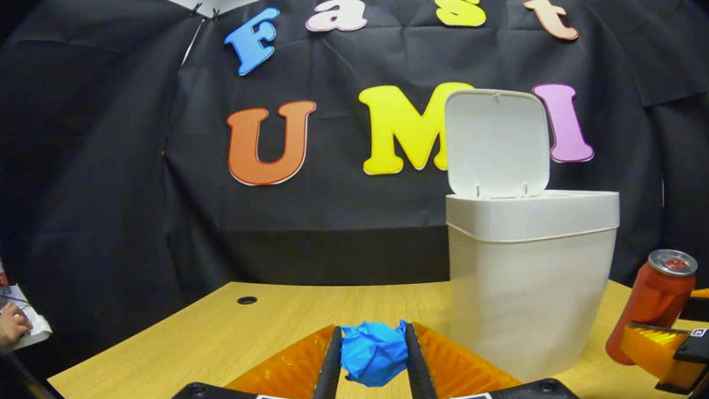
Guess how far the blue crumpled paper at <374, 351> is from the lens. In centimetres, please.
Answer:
about 11.1 centimetres
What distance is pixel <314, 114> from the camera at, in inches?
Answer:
about 30.2 inches
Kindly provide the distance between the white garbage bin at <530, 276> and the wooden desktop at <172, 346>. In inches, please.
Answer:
about 22.3 inches
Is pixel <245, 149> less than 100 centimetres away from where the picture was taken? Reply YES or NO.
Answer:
YES
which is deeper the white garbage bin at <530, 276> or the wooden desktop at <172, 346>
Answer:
the wooden desktop
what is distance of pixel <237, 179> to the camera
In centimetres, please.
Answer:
about 77.7 centimetres
